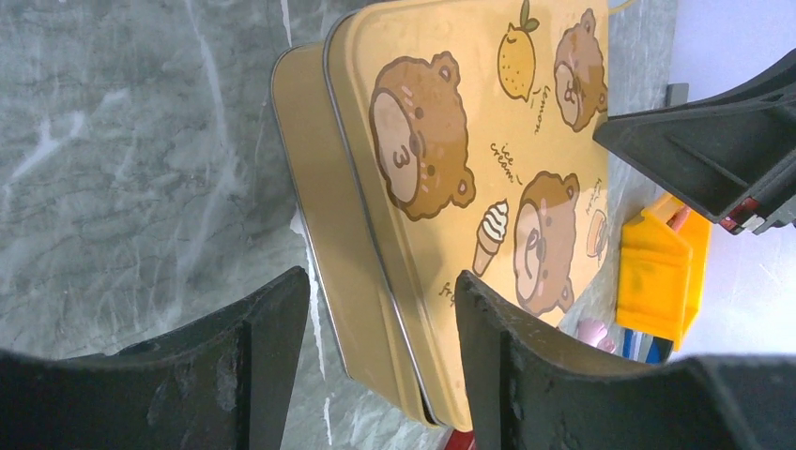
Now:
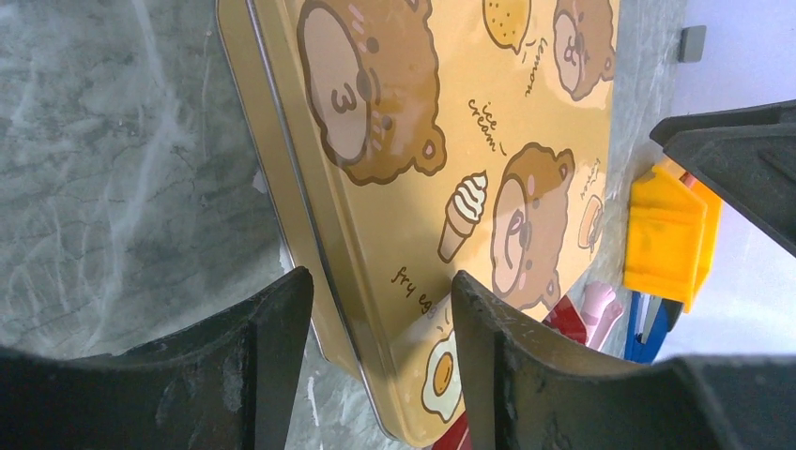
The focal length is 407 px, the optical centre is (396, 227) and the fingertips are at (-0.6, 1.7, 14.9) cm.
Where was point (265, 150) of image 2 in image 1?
[308, 195]
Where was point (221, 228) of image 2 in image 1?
[262, 263]
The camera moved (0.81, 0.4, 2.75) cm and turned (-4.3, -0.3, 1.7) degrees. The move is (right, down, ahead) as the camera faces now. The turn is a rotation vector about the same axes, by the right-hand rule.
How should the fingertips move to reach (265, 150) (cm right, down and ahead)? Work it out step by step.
Match in image 1: (308, 195)
Lens distortion: small
With the camera's turn undone = (308, 195) rotated by (4.3, 0.3, -1.7) degrees = (308, 167)
Disparity in x = 308 - 265 = 43 px
Pixels from centre = 308 - 396 = -88 px
Depth = (focal length * move right - pixels from centre * move ahead) / disparity = (407 * 0.81 - (-88) * 2.75) / 43 = (329.67 - (-242)) / 43 = 571.67 / 43 = 13.3 cm
Right of the camera = (x - centre x) * depth / focal length = (265 - 396) * 13.3 / 407 = -4.3 cm
Down from the camera = (y - centre y) * depth / focal length = (150 - 227) * 13.3 / 407 = -2.5 cm
From the fingertips = (right, down, depth) - fingertips = (-4.3, -2.5, 13.3) - (-0.6, 1.7, 14.9) = (-3.7, -4.2, -1.6) cm
Would the fingertips close on that exact spot? no
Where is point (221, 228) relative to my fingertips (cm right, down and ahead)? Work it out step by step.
Match in image 1: (262, 263)
Lens distortion: small
With the camera's turn undone = (262, 263) rotated by (4.3, 0.3, -1.7) degrees = (266, 236)
Disparity in x = 266 - 221 = 45 px
Pixels from centre = 266 - 396 = -130 px
Depth = (focal length * move right - pixels from centre * move ahead) / disparity = (407 * 0.81 - (-130) * 2.75) / 45 = (329.67 - (-357.5)) / 45 = 687.17 / 45 = 15.3 cm
Right of the camera = (x - centre x) * depth / focal length = (221 - 396) * 15.3 / 407 = -6.6 cm
Down from the camera = (y - centre y) * depth / focal length = (228 - 227) * 15.3 / 407 = 0.0 cm
From the fingertips = (right, down, depth) - fingertips = (-6.6, 0.0, 15.3) - (-0.6, 1.7, 14.9) = (-6.0, -1.7, 0.4) cm
Would the fingertips close on that exact spot? no
